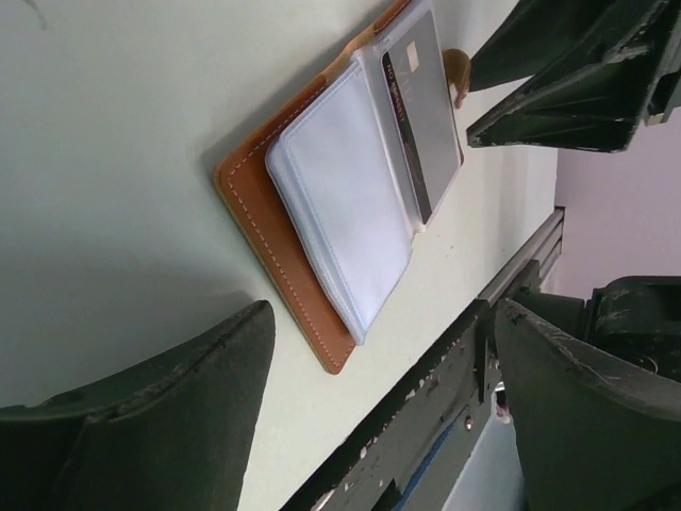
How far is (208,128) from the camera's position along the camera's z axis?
0.13 metres

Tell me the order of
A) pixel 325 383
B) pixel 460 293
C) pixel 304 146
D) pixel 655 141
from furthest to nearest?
pixel 655 141, pixel 460 293, pixel 325 383, pixel 304 146

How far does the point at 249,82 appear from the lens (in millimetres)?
139

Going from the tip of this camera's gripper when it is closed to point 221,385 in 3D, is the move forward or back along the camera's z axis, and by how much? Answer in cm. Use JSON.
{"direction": "back", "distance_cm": 4.1}

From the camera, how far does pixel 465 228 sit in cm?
31.3

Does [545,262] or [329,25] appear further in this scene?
[545,262]

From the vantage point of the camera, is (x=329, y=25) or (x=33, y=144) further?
(x=329, y=25)

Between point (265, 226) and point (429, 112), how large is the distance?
0.373 feet

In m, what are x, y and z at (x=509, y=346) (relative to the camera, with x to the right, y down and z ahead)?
(0.049, 0.026, 0.127)

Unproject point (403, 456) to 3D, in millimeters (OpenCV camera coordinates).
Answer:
(37, 117, 262)

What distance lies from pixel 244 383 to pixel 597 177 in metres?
0.66

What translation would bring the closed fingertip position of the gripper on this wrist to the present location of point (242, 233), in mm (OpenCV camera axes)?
(-44, -25, -4)

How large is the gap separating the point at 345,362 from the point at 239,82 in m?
0.12

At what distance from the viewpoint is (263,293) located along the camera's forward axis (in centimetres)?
15.5

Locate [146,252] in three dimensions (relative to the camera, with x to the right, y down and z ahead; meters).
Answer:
(-0.048, -0.001, 0.119)

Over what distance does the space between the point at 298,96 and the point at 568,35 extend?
0.17 metres

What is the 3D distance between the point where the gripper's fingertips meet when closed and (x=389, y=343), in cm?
9.4

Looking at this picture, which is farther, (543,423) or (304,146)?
(304,146)

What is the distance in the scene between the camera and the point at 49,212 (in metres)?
0.10

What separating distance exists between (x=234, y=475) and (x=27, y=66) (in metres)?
0.10

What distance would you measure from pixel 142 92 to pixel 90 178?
24 millimetres

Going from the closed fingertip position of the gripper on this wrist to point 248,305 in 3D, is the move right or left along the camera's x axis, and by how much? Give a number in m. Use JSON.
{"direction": "left", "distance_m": 0.041}

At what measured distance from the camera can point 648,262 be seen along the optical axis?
62.3 cm

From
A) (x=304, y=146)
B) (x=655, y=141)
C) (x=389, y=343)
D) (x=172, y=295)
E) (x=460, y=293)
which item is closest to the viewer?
(x=172, y=295)

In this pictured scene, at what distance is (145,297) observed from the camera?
0.12 m

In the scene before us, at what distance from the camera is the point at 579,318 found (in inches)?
15.04

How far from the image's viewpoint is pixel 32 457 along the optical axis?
54 mm
